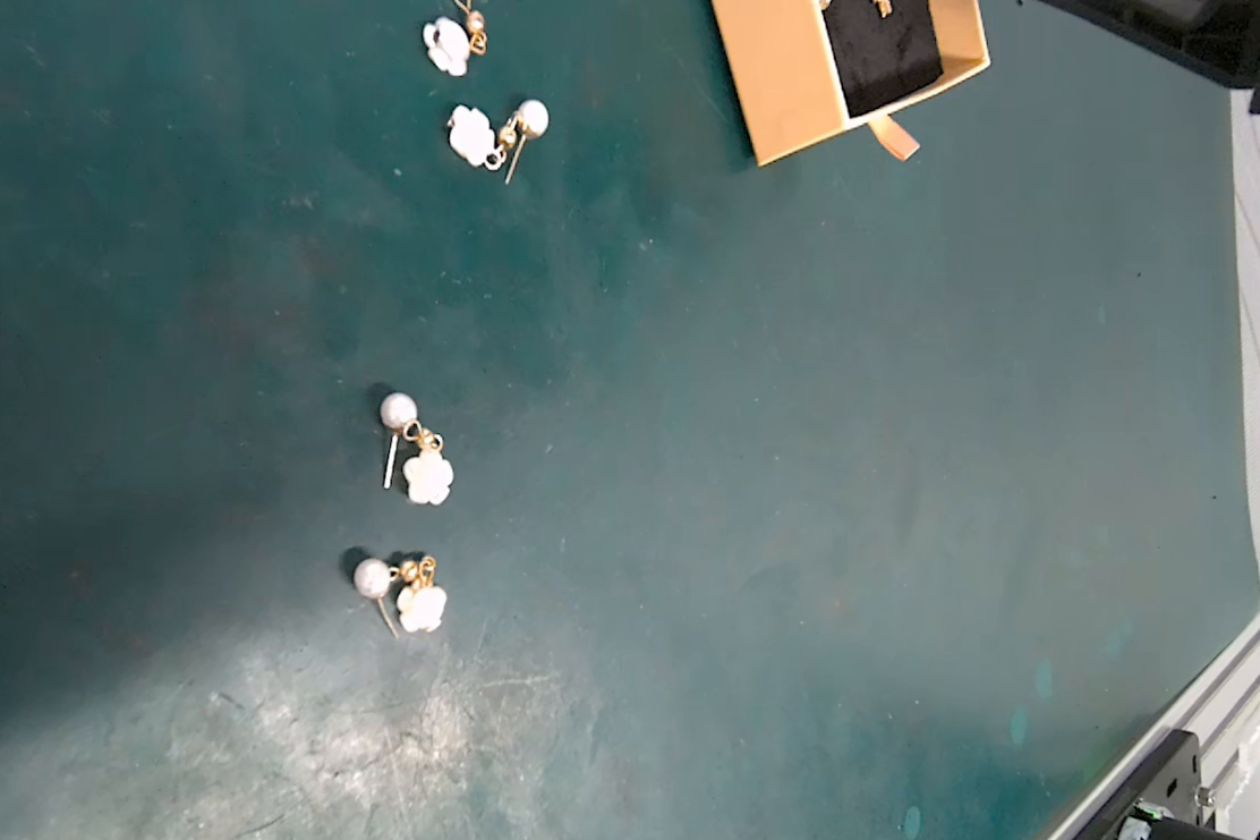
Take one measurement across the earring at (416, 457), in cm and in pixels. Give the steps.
Actual size ≈ 2.1 cm
Opposite edges: (414, 402), (419, 503)
Size in pixels = sqrt((419 - 414)^2 + (503 - 402)^2) = 101 px
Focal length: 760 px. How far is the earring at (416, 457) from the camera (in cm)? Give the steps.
Depth = focal length * actual size / size in pixels = 760 * 2.1 / 101 = 15.8 cm
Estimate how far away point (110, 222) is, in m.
0.137
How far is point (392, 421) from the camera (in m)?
0.165
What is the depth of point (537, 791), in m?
0.191
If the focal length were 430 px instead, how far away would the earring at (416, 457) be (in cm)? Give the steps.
Depth = focal length * actual size / size in pixels = 430 * 2.1 / 101 = 8.9 cm
